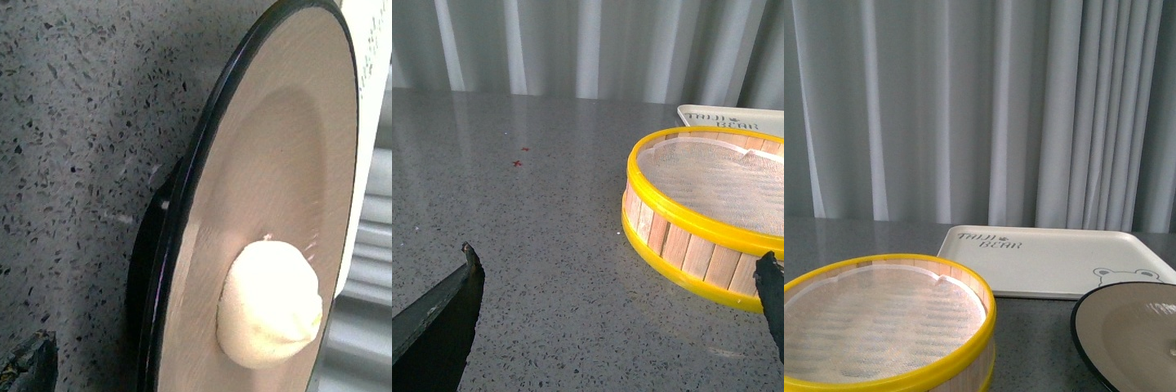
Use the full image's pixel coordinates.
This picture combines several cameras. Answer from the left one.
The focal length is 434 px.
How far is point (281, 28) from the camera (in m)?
0.122
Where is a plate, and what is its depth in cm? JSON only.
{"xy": [276, 143], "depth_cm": 20.0}
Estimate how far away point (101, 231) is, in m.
0.145
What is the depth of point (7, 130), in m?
0.106
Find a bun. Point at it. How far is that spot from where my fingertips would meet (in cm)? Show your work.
Where the fingertips would meet: pixel (223, 344), depth ~ 10.0 cm
Bun: pixel (272, 298), depth ~ 17.2 cm
Ahead = object depth - fingertip depth = 17.2 - 10.0 = 7.2 cm
Right of the fingertips ~ 2.5 cm
Down from the fingertips ~ -0.2 cm
Distance = sqrt(ahead**2 + right**2 + down**2) = sqrt(7.2**2 + 2.5**2 + (-0.2)**2) = 7.6 cm
